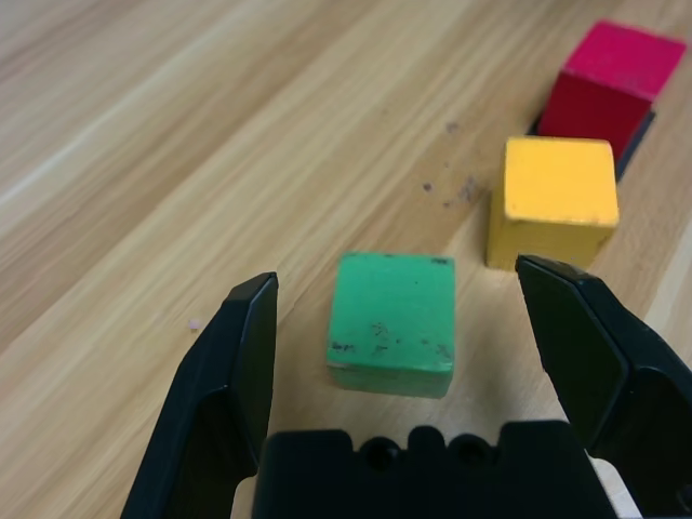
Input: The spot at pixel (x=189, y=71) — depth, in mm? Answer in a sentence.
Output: The distance between the lens and the spot at pixel (x=189, y=71) is 261 millimeters.
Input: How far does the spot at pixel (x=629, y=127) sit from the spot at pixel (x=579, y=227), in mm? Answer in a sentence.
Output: From the spot at pixel (x=579, y=227) to the spot at pixel (x=629, y=127) it is 65 millimeters.
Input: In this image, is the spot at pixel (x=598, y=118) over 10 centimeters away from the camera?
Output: yes
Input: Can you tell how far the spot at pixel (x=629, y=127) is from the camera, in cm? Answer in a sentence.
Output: The spot at pixel (x=629, y=127) is at a depth of 16.9 centimeters.
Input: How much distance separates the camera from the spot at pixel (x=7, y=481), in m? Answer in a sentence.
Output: The z-distance from the camera to the spot at pixel (x=7, y=481) is 0.162 meters.
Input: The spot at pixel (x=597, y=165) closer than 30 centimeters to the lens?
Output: yes
